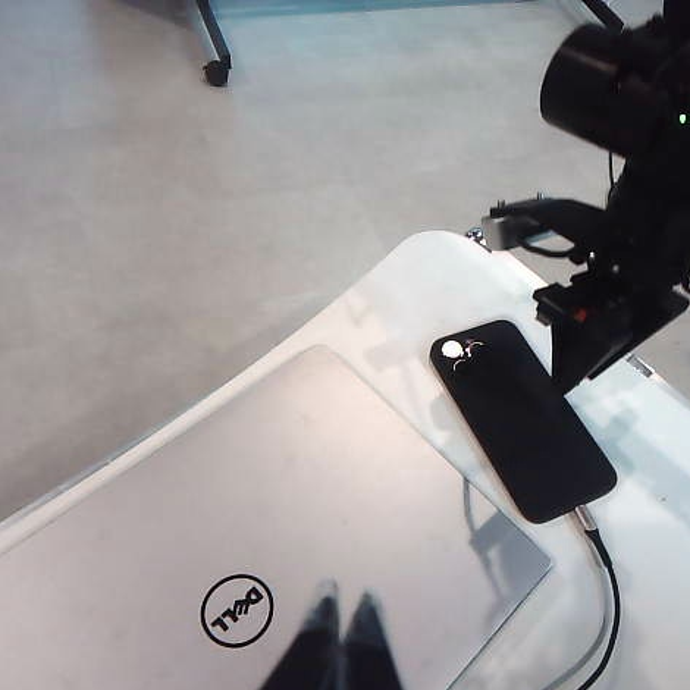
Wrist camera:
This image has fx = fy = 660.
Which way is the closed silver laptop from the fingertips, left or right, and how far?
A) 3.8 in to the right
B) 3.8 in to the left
B
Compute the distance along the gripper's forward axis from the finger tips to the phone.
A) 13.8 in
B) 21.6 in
A
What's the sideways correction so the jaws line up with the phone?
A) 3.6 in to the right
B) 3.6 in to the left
A
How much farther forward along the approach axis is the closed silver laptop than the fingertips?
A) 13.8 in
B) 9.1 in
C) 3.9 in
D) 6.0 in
B
